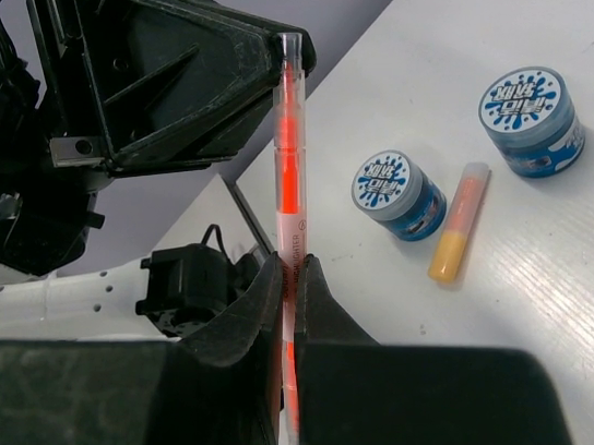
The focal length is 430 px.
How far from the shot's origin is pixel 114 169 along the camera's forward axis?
171 mm

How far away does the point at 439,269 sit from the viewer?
366mm

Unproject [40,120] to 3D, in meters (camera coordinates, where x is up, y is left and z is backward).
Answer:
(0.056, 0.139, -0.234)

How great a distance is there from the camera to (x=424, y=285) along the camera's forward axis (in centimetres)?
38.8

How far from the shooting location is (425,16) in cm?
54.0

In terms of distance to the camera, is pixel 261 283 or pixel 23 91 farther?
pixel 23 91

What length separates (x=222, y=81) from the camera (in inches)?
5.37

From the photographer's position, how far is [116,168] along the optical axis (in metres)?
0.17

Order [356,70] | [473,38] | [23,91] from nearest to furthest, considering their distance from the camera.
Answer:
1. [23,91]
2. [473,38]
3. [356,70]

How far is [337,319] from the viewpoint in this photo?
3.57 inches

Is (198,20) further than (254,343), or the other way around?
(198,20)

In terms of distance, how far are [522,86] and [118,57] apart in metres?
0.29

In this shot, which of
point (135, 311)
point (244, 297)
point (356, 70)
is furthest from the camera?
point (356, 70)

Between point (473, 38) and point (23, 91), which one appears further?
point (473, 38)

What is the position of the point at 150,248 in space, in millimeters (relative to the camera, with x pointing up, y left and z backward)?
(-44, 253, -747)

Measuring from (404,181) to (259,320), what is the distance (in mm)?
296

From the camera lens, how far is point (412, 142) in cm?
46.7

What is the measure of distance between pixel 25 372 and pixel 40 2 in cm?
19.3

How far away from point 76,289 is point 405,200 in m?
0.31

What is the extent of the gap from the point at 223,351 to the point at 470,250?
1.124 ft

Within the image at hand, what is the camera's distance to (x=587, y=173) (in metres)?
0.33

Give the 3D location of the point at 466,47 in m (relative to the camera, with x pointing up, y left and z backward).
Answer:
(0.198, -0.192, -0.471)

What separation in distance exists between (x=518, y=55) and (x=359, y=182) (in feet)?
0.70
